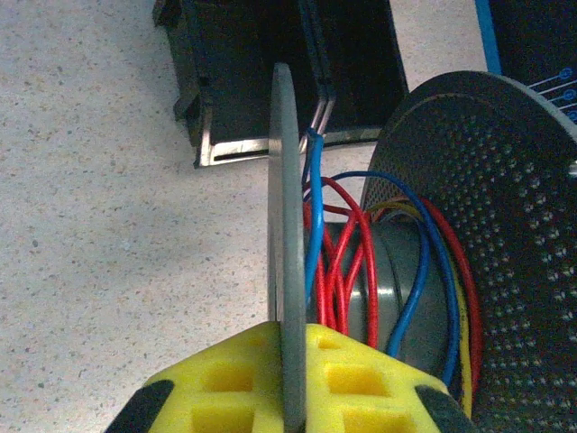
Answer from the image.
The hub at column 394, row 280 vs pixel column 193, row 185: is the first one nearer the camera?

Yep.

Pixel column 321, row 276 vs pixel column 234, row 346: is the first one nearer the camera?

Nope.

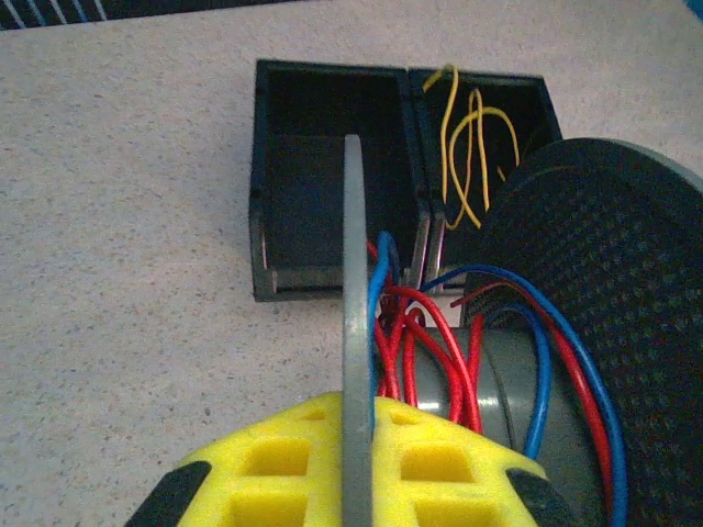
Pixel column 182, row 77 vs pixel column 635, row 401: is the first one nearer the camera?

Nope.

